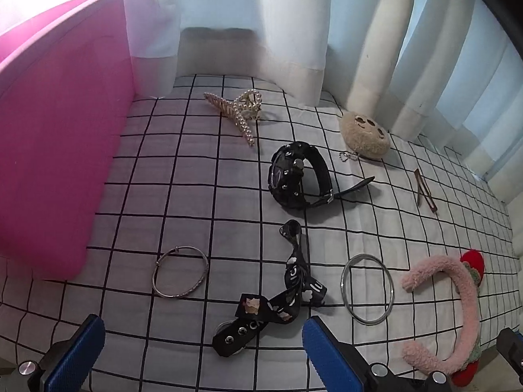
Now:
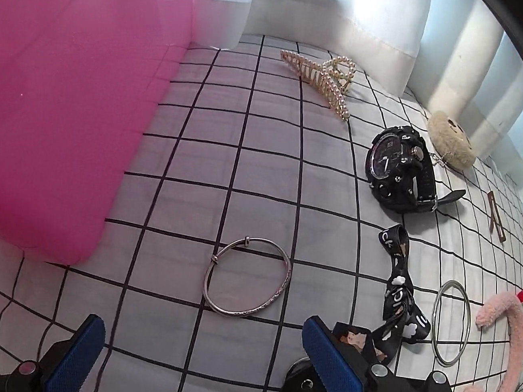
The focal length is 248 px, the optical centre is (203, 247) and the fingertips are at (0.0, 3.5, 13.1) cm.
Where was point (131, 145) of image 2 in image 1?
[97, 193]
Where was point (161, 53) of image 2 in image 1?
[110, 111]
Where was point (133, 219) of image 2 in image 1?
[105, 245]
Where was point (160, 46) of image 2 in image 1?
[108, 105]
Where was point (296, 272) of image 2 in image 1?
[213, 265]
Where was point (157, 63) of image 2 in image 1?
[108, 121]
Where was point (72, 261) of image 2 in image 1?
[68, 277]
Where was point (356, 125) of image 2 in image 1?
[265, 146]
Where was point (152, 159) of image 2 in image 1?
[112, 202]
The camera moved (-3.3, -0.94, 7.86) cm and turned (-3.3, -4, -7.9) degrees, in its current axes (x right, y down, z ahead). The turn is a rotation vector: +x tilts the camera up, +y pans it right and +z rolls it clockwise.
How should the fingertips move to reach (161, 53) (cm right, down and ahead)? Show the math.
Same point in image 1: (110, 111)
Lens distortion: too large to triangulate
Depth ≈ 15.3 cm
Right of the camera ≈ -3.4 cm
Down from the camera ≈ -15.7 cm
From the fingertips = (right, down, depth) - fingertips = (-3.4, -15.7, 15.3) - (0.0, 3.5, 13.1) = (-3.4, -19.2, 2.2) cm
Between the fingers? no
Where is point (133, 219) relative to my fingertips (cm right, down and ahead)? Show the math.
Same point in image 1: (105, 245)
Lens distortion: small
With the camera's turn undone = (105, 245) rotated by (3.3, 4, 7.9) degrees = (126, 219)
Shift in x = 126 - 133 = -7 px, too small to triangulate
Depth ≈ 15.5 cm
Right of the camera = (x - centre x) * depth / focal length = (133 - 203) * 15.5 / 248 = -4.4 cm
Down from the camera = (y - centre y) * depth / focal length = (219 - 247) * 15.5 / 248 = -1.8 cm
From the fingertips = (right, down, depth) - fingertips = (-4.4, -1.8, 15.5) - (0.0, 3.5, 13.1) = (-4.4, -5.3, 2.4) cm
Between the fingers? no
